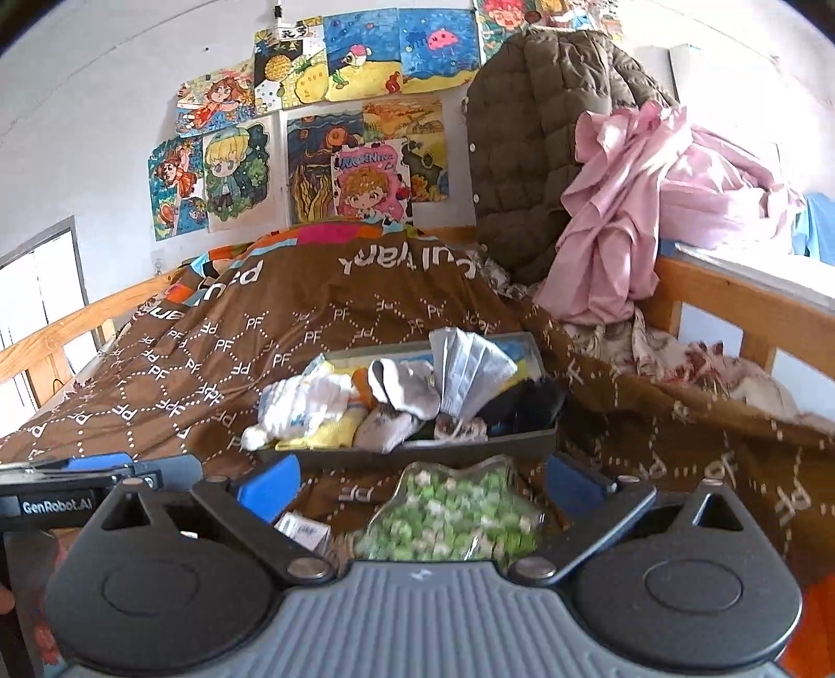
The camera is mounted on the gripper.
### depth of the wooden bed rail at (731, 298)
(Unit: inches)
13.9 in.

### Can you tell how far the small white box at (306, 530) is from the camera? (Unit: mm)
322 mm.

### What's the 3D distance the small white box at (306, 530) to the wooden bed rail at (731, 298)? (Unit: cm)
53.6 cm.

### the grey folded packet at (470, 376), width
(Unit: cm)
9.1 cm.

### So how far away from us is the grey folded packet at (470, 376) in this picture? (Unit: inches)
16.6 in.

